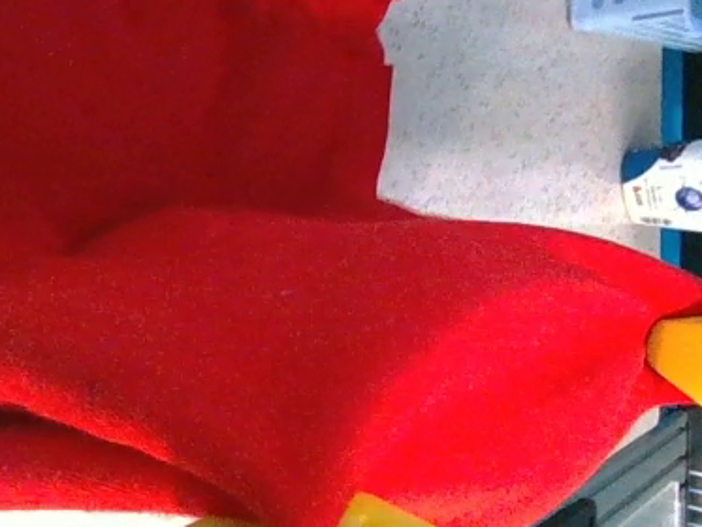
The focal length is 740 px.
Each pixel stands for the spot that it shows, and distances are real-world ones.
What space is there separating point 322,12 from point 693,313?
0.20 meters

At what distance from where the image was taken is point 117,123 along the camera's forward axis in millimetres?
268

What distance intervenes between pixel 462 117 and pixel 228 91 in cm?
18.2

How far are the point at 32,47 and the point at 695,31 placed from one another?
41.7 cm

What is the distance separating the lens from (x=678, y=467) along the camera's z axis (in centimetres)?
73.2

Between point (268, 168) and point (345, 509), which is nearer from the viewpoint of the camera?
point (345, 509)

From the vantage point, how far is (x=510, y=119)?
1.581 ft

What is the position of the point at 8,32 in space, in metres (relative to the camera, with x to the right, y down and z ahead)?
(-0.115, -0.077, 0.237)

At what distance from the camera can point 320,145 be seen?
33.2 cm

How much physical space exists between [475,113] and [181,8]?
0.22 meters

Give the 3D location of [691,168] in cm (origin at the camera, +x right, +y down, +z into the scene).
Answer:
(25.3, -7.1, 56.2)

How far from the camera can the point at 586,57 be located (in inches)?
21.74

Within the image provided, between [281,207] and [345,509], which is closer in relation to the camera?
[345,509]

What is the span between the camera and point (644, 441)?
0.67m

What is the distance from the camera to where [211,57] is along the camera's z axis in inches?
11.80

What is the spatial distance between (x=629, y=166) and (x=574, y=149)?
80 mm

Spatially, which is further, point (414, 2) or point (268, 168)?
point (414, 2)

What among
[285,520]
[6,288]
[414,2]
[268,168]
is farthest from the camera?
[414,2]

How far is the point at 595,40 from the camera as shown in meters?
0.56

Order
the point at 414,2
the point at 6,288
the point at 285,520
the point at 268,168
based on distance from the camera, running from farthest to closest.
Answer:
the point at 414,2 → the point at 268,168 → the point at 6,288 → the point at 285,520

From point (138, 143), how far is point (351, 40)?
12.7 centimetres

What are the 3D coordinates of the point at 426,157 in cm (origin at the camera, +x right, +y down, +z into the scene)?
(4.2, -6.0, 42.0)

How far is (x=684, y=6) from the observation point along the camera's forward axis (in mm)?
474
